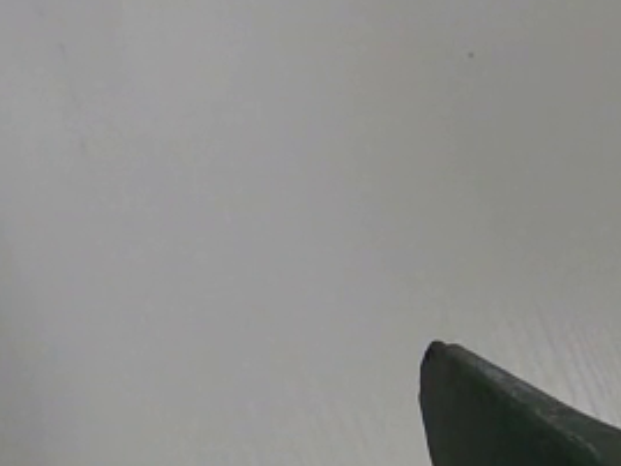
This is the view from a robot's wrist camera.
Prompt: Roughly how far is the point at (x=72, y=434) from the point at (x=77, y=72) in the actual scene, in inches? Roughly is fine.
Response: 5 inches

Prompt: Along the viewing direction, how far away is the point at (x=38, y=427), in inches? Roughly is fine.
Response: 12 inches, roughly.

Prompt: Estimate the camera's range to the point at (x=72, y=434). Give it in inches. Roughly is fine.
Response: Roughly 12 inches from the viewpoint.

